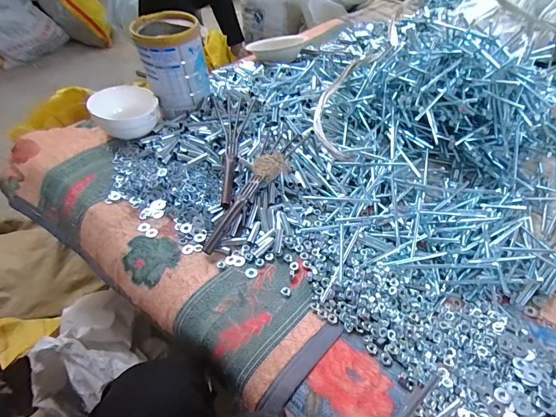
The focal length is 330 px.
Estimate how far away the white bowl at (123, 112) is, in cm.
70.0
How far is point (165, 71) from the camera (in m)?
0.65
